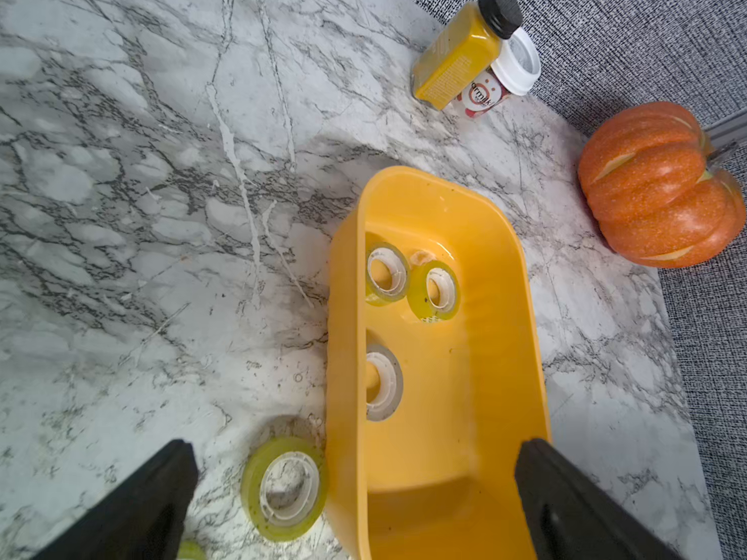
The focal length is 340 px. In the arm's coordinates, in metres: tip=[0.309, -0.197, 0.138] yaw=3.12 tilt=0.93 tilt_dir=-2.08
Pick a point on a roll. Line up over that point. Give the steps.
Roll: at (280, 523)
Where the gripper would land: (235, 417)
Gap right in the picture ≈ 0.025 m
Gap up in the picture ≈ -0.049 m
Picture right, in the arm's axes = (cos(yaw), sin(yaw)) = (cos(3.12), sin(3.12)) = (-1.000, 0.022)
Picture up, in the arm's axes = (-sin(yaw), cos(yaw)) = (-0.022, -1.000)
Move = gap right × picture right + gap up × picture up = 0.025 × (-1.000, 0.022) + (-0.049) × (-0.022, -1.000) = (-0.024, 0.050) m
Target = tip + move = (0.309, -0.197) + (-0.024, 0.050) = (0.285, -0.147) m
Distance to move = √((-0.024)² + 0.050²) = 0.055 m
Lined up to begin with (within 0.02 m)? 0.055 ≥ 0.02, so no
